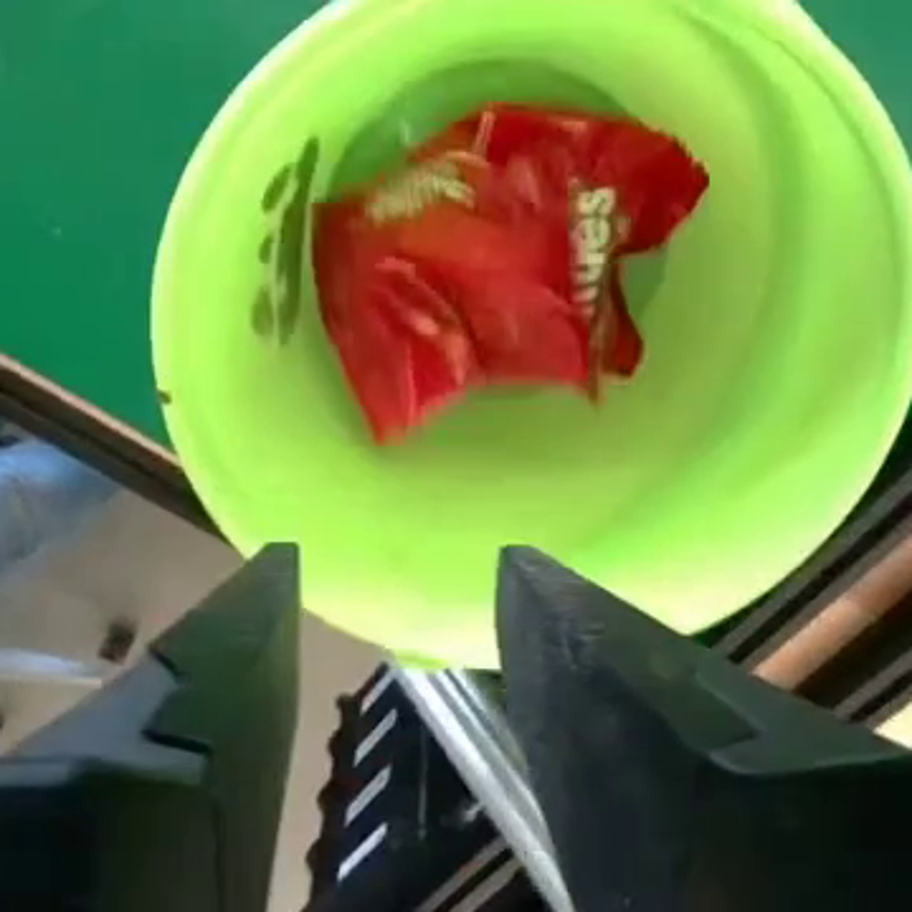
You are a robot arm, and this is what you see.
**How far forward along the gripper's axis does the green bowl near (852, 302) sit relative to the gripper's fingertips?**
Still 0.064 metres.

**Looking at the wrist camera feed, what's the up/down separation between the green bowl and the gripper's pointing line?**
0.026 metres up.

**Q: lateral offset of the green bowl from the end effector's fingertips.**
My estimate is 0.089 metres to the right.

